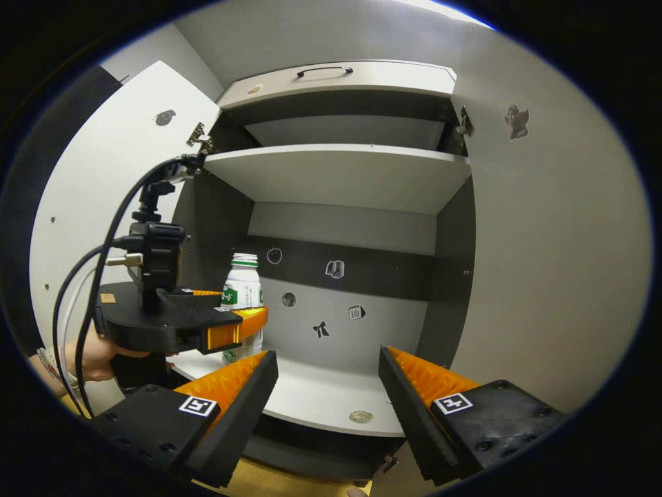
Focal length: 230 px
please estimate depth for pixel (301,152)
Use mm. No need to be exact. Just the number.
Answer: 301
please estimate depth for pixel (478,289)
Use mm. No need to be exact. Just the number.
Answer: 186
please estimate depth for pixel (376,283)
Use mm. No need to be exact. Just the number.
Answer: 475
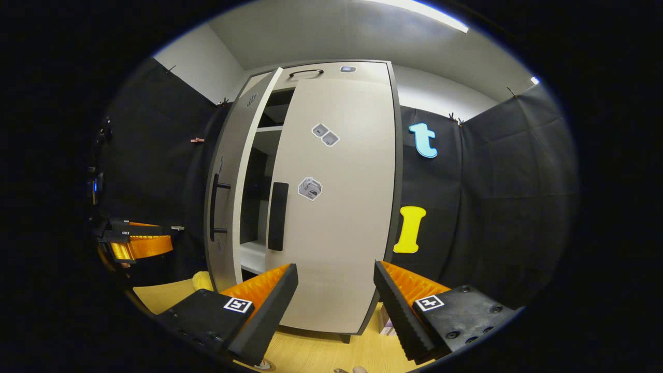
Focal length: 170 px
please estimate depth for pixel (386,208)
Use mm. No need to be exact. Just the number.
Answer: 308
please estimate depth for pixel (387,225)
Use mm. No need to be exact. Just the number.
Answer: 304
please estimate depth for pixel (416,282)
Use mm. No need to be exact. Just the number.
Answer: 90
